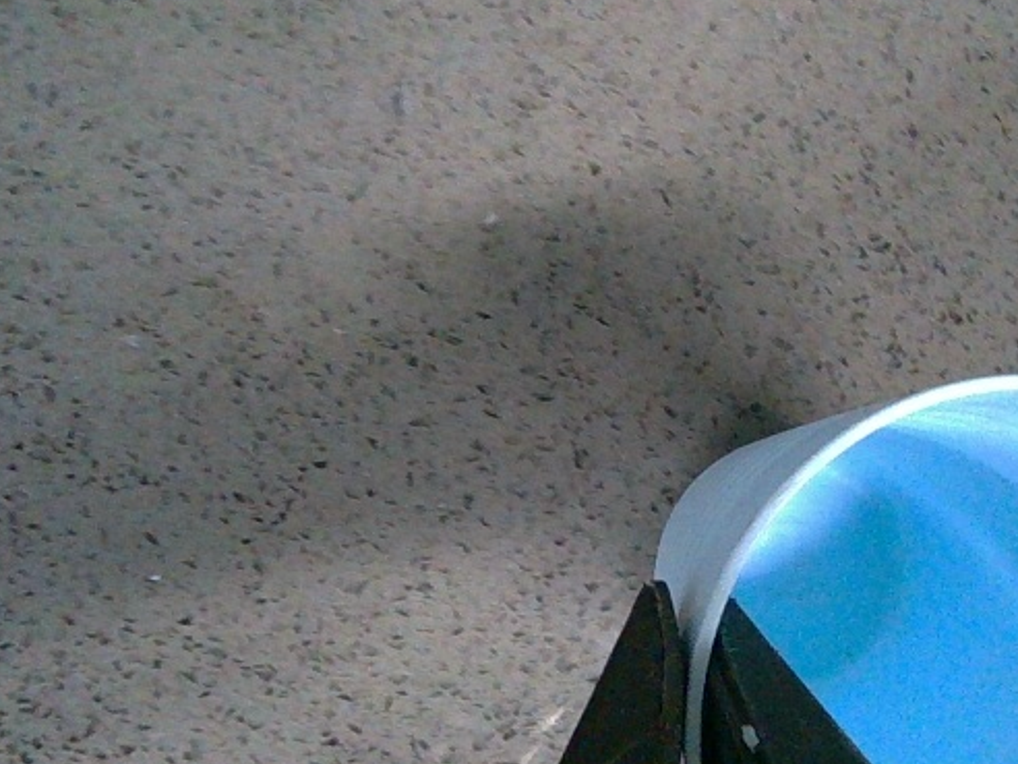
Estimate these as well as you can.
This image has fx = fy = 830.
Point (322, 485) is 0 millimetres above the counter.
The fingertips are 82 millimetres off the counter.
